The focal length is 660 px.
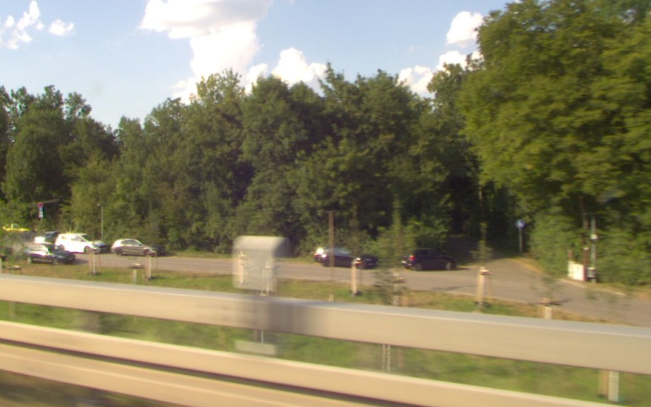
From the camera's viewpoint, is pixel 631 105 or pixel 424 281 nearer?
pixel 631 105

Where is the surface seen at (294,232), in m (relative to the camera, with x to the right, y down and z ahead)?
(-2.63, 2.24, 53.77)

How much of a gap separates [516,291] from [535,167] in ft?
22.3

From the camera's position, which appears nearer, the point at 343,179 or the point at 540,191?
the point at 540,191

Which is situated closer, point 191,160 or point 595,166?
point 595,166

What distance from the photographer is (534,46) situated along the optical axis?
4120 centimetres

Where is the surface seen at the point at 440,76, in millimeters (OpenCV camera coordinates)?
(13246, -14258, 79497)

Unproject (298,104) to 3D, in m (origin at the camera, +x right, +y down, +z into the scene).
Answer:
(-2.26, -7.53, 52.71)

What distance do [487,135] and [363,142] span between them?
10.9 m

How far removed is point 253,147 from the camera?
167 feet

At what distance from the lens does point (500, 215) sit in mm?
63423

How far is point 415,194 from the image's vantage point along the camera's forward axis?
50931 mm

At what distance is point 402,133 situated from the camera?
179ft

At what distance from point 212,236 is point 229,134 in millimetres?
8199

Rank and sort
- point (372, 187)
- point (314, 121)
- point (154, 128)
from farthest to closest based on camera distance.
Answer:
point (154, 128)
point (372, 187)
point (314, 121)

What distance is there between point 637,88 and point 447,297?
1480 cm

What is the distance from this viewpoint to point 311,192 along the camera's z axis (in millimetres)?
49316

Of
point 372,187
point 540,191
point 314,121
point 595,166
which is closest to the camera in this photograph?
point 595,166

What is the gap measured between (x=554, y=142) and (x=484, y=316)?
15669mm

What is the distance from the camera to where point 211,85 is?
2984 inches

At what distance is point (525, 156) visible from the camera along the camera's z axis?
127ft

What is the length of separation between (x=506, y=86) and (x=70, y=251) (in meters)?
33.5

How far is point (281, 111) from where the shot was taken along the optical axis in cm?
5057
